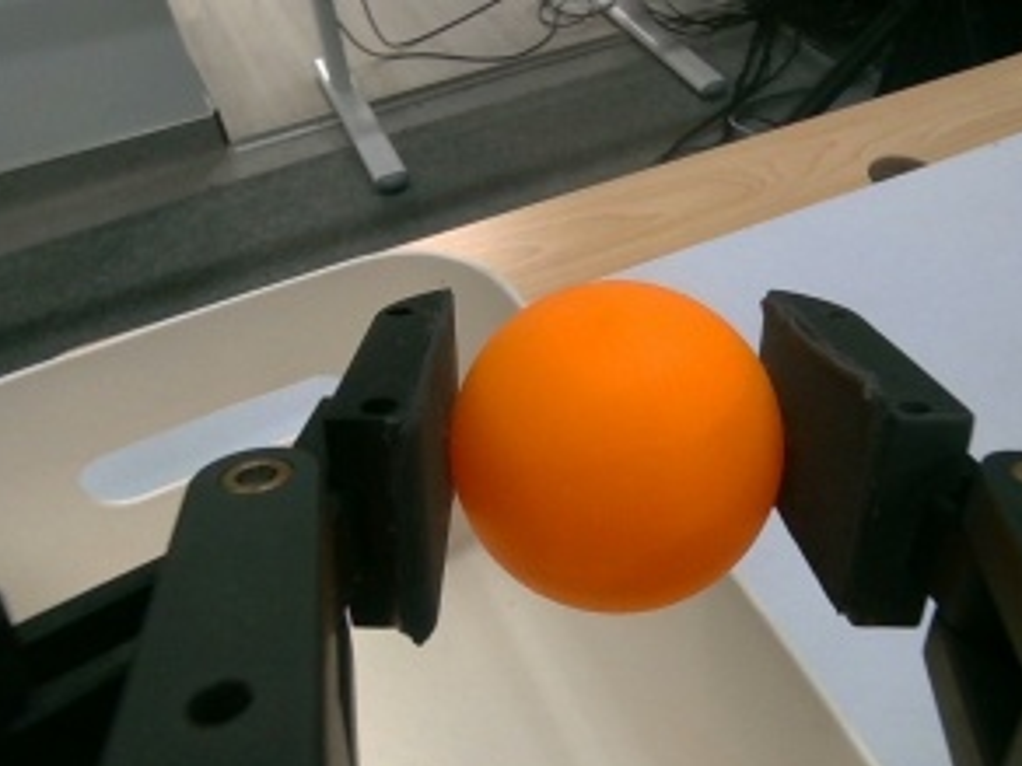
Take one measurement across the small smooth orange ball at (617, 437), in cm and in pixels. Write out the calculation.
True size ≈ 4.6 cm
Endpoints: (617, 281), (617, 610)
Size in pixels = 610 − 281 = 329 px
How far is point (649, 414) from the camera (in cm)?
9.6
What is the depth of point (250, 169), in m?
1.606
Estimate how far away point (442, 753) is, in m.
0.270
